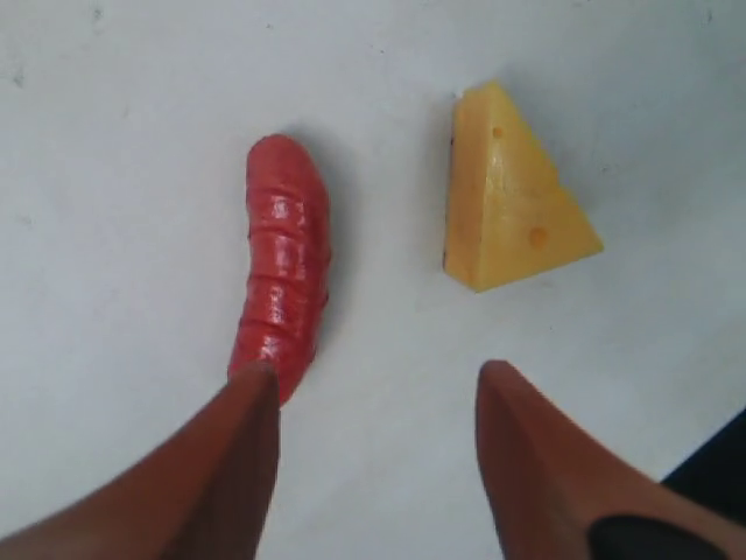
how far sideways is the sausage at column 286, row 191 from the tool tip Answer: 2.8 centimetres to the left
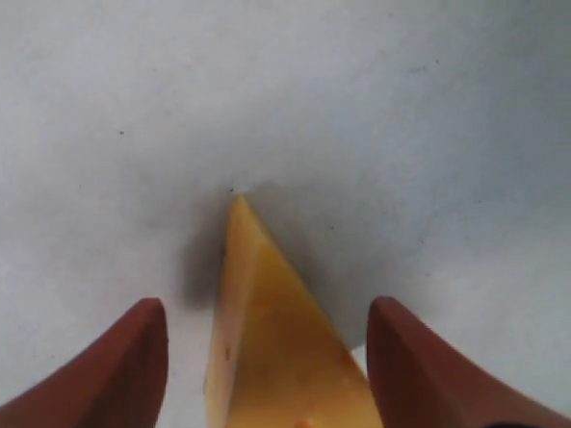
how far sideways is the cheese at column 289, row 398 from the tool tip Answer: 0.5 centimetres to the right
